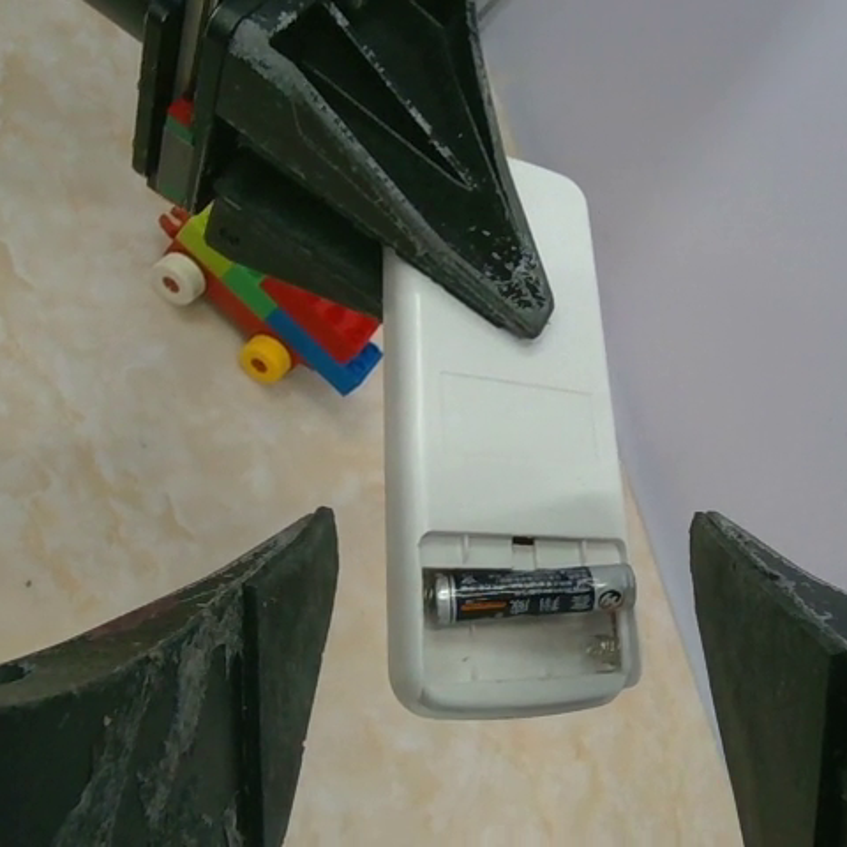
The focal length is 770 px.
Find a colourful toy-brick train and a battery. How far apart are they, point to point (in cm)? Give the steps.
Colourful toy-brick train: at (300, 330), depth: about 43.4 cm
Battery: at (468, 595), depth: about 14.8 cm
Offset in the image plane: about 14.9 cm
Depth offset = 43.4 - 14.8 = 28.6 cm
Distance = sqrt(offset in the image plane^2 + depth offset^2) = sqrt(14.9^2 + 28.6^2) = 32.2 cm
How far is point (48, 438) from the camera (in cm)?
36.3
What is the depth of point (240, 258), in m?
0.188
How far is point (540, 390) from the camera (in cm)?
17.1
